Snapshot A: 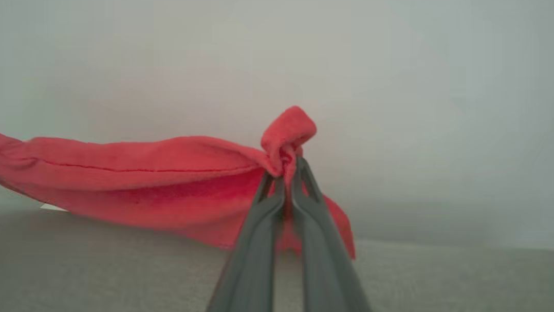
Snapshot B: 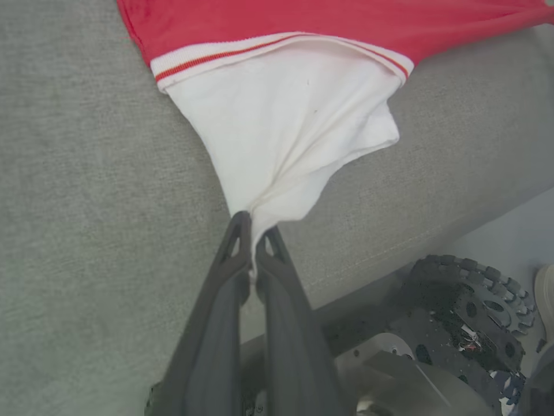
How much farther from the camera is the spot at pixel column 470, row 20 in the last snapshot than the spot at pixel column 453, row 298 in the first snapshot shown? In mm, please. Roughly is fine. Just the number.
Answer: 42
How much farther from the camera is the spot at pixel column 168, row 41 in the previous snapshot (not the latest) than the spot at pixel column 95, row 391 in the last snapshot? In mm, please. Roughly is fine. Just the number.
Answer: 150
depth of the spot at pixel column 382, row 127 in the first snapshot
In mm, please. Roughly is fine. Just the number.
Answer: 317
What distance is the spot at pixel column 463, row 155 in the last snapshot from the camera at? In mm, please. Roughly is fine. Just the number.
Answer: 247
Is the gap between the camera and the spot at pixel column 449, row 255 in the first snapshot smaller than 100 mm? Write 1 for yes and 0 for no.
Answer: 0
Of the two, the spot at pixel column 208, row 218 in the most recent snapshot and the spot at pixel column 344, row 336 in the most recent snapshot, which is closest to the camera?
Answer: spot at pixel column 208, row 218 in the most recent snapshot
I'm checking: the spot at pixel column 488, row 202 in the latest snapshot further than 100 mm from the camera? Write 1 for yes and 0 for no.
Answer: 1
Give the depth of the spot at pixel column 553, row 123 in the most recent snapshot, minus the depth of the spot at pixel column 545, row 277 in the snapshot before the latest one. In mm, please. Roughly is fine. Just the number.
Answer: 97
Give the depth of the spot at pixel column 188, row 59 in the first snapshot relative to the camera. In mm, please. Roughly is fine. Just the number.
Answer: 300
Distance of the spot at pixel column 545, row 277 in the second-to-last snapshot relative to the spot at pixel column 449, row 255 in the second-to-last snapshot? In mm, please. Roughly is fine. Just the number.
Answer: 79
